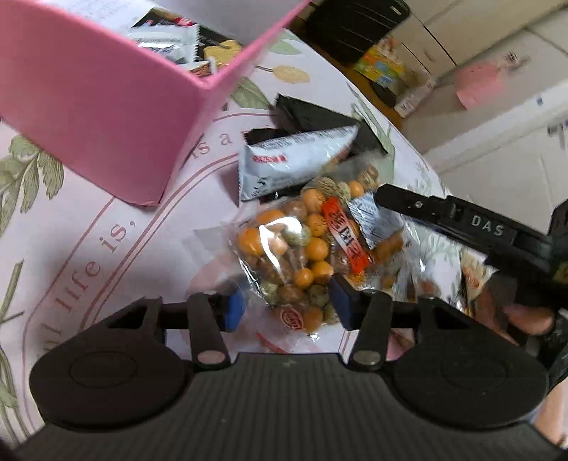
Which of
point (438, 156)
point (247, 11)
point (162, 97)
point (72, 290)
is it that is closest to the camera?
point (162, 97)

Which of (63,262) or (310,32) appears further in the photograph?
(310,32)

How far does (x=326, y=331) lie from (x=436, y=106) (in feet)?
5.12

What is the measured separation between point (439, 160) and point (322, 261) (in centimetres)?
127.4

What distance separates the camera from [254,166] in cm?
15.6

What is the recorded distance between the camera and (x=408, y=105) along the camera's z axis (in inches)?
57.04

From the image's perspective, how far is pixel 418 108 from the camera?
142.7 centimetres

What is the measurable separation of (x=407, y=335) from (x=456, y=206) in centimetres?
13.9

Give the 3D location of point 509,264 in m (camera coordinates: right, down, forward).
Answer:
(0.147, 0.030, 0.127)

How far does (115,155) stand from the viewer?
9.5 centimetres

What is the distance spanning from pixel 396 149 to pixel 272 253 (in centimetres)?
27.9

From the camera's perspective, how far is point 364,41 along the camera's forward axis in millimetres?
1127

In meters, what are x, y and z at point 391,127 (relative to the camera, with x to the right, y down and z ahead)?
(0.162, -0.143, 0.375)

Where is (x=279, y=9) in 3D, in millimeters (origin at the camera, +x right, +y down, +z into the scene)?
(-7, -193, 187)

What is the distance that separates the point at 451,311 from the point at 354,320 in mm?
40

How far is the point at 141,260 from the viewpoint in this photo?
0.14 meters

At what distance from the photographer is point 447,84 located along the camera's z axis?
1238mm

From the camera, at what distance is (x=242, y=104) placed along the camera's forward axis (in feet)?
0.71

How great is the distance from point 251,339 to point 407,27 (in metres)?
1.71

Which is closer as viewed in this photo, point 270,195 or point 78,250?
point 78,250

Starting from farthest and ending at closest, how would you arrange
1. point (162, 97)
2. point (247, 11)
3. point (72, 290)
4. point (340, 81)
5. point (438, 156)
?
point (438, 156), point (340, 81), point (247, 11), point (72, 290), point (162, 97)

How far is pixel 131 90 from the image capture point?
0.06 metres
